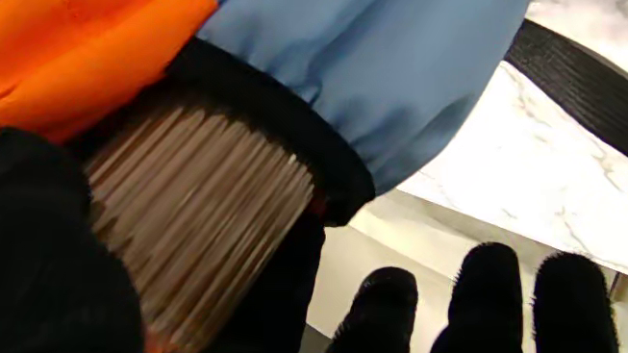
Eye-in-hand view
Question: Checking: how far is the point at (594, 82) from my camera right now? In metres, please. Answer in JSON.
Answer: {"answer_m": 0.213}

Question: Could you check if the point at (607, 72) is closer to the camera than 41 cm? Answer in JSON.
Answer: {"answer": true}

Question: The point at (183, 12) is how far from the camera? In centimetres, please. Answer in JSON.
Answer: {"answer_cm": 10.1}

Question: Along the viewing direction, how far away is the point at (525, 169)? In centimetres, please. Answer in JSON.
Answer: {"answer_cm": 33.5}

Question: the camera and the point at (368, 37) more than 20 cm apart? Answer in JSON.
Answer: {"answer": false}

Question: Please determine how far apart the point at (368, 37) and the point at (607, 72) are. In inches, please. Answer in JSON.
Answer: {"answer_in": 5.9}

